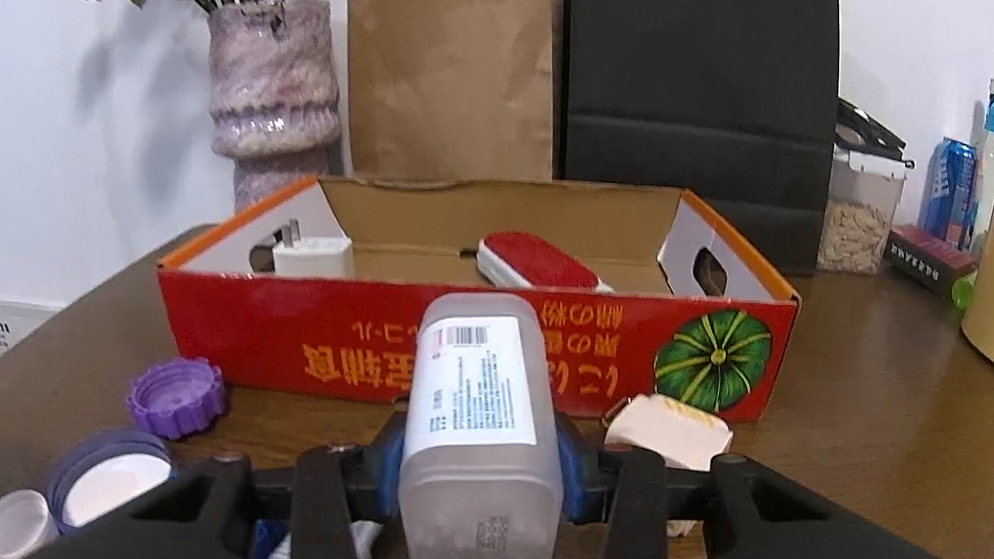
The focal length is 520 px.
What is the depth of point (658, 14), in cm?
36.8
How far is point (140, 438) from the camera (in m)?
0.204
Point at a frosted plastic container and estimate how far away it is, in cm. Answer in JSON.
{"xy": [480, 498], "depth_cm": 10.0}
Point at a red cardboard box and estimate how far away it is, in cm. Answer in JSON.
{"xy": [710, 346], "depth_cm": 22.2}
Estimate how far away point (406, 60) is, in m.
0.452
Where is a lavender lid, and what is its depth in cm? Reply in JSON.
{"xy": [177, 400], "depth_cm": 22.5}
